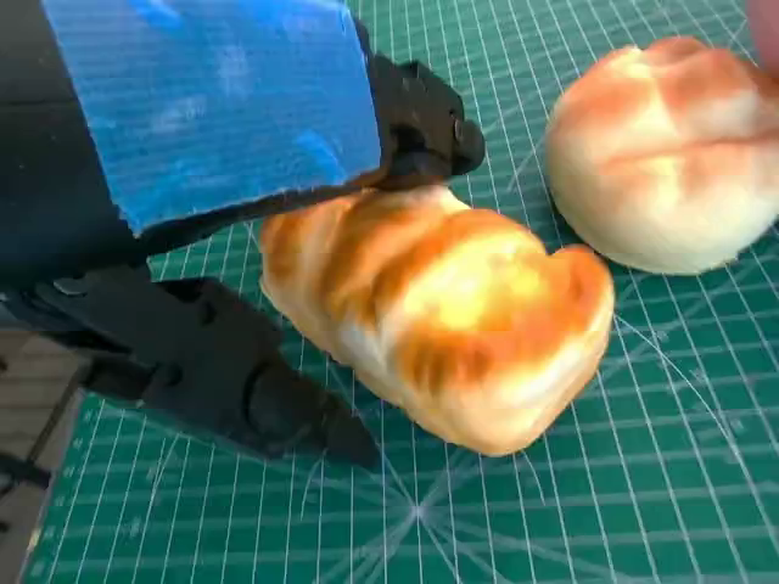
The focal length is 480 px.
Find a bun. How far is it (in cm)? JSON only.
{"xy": [665, 152], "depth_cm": 13.4}
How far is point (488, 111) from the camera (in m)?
0.22
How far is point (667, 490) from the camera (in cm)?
12.2
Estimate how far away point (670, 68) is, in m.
0.14
